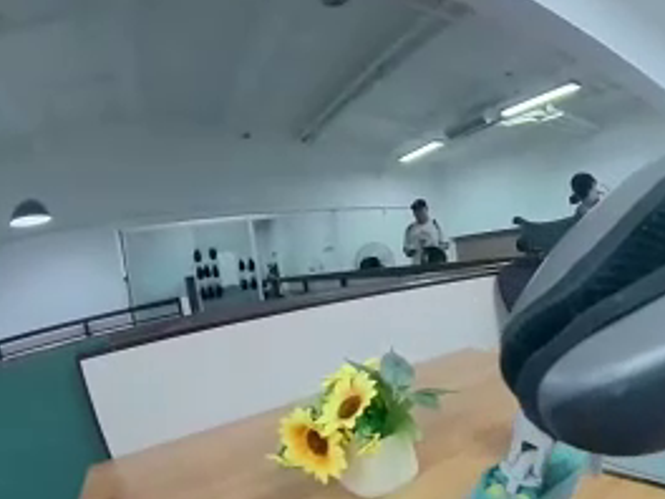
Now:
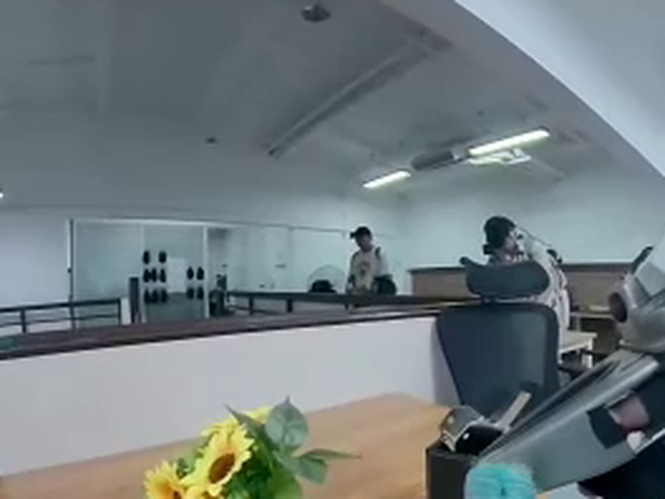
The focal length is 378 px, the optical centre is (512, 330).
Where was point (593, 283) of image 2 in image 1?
hidden
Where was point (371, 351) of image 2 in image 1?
[437, 314]
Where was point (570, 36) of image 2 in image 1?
out of view
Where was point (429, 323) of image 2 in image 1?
[490, 282]
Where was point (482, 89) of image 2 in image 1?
[508, 50]
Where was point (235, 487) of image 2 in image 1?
[361, 423]
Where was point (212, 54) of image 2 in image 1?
[235, 53]
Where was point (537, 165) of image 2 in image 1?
[571, 119]
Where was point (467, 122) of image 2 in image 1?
[496, 84]
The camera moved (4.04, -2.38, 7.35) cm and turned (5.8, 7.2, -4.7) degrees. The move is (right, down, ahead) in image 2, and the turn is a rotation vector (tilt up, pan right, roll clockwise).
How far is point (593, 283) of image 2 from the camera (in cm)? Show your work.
In image 1: hidden, so can't triangulate
Depth: about 510.5 cm
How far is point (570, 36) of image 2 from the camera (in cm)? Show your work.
In image 1: out of view, so can't triangulate
Depth: about 204.0 cm
